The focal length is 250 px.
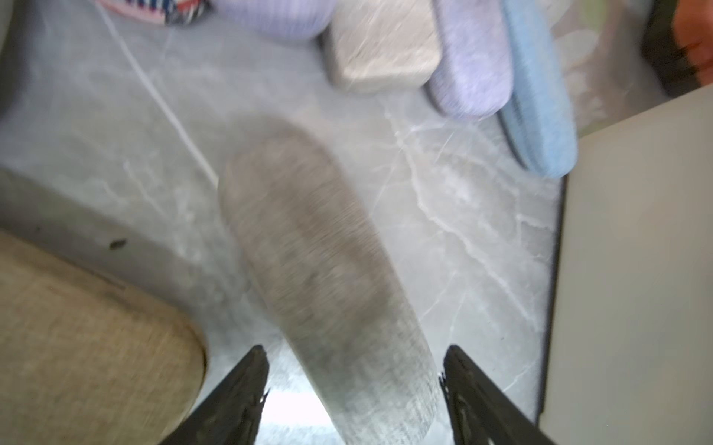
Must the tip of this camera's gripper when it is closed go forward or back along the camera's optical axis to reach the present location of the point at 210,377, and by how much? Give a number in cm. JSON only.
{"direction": "forward", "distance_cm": 2.7}

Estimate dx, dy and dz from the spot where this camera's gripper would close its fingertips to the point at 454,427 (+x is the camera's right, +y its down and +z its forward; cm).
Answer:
(3.6, 1.9, -0.6)

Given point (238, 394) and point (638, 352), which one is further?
point (638, 352)

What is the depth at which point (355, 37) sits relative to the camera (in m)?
0.14

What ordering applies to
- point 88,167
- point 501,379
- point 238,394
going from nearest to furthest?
point 238,394, point 88,167, point 501,379

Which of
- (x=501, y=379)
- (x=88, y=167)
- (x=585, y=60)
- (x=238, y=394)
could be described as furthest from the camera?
(x=585, y=60)

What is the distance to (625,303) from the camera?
0.536ft

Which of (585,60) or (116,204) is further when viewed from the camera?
(585,60)

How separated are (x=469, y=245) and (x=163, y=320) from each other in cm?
18.4

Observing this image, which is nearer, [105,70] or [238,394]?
[238,394]

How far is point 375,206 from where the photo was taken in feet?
0.53

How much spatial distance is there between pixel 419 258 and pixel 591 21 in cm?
33.1

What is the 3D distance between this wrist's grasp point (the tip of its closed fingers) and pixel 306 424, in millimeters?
73

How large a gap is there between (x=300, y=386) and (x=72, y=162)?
0.15m

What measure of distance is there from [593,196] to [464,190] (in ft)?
0.36

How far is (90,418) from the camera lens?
8.4 cm

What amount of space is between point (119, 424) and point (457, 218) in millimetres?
198

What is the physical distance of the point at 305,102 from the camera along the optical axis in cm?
15.1

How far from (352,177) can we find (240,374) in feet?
0.37

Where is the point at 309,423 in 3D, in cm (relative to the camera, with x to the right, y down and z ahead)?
(-2.5, 10.5, 13.7)

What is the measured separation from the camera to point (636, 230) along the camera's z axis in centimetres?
16.9

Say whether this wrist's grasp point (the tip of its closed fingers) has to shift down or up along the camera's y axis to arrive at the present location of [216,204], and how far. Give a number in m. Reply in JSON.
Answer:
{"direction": "up", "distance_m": 0.058}

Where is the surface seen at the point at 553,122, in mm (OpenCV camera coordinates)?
(144, -66, 182)

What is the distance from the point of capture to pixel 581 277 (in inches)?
7.58

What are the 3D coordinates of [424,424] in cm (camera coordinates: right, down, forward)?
(3.1, 8.6, 11.2)

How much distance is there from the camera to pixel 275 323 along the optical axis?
13.5 cm

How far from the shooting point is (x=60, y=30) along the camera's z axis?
0.371ft
